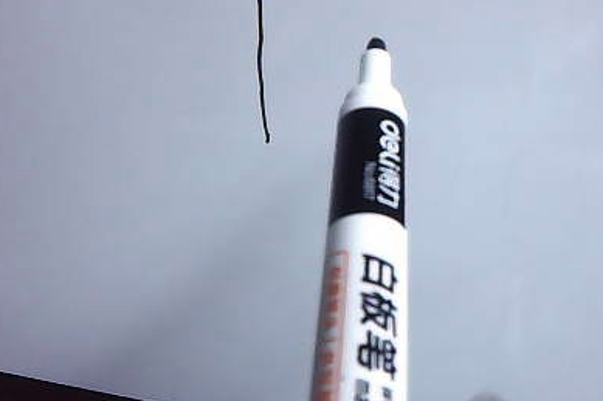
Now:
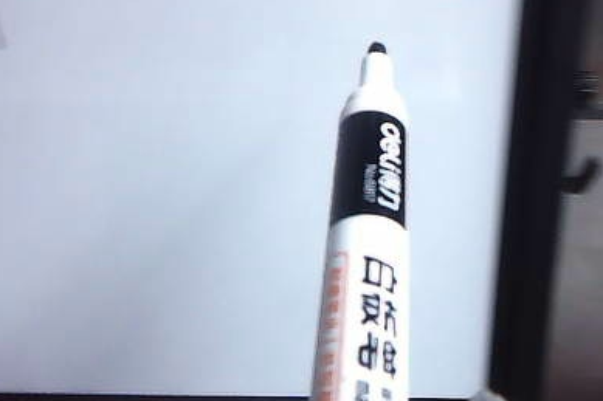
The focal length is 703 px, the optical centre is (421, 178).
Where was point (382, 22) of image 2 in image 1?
[600, 156]
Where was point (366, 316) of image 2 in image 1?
moved
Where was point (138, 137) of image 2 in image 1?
hidden
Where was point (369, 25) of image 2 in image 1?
[588, 157]
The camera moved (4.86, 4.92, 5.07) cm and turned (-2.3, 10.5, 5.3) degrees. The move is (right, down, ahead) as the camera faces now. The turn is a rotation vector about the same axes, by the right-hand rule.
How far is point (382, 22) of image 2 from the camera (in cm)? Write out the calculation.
Match in image 1: (600, 156)
Lens distortion: small
Without the rotation = (600, 156) rotated by (2.3, -10.5, -5.3) degrees = (464, 119)
Parallax in y = 119 - 22 = 97 px
Pixels from centre = 119 - 178 = -59 px
Depth = (focal length × move down - pixels from centre × move ahead) / parallax = (703 × 4.92 - (-59) × 5.07) / 97 = (3458.76 - (-299.13)) / 97 = 3757.89 / 97 = 38.7 cm
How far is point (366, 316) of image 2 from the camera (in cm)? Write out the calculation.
Match in image 1: it moved, so can't triangulate
Depth ≈ 10.8 cm
